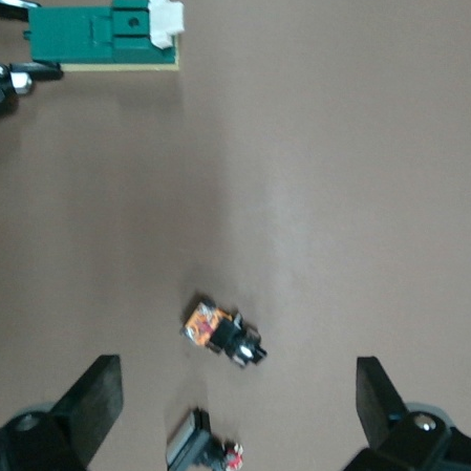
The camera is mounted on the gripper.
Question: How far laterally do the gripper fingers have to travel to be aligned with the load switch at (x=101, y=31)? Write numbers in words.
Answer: thirteen centimetres to the left

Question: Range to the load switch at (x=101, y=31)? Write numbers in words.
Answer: thirty-four centimetres

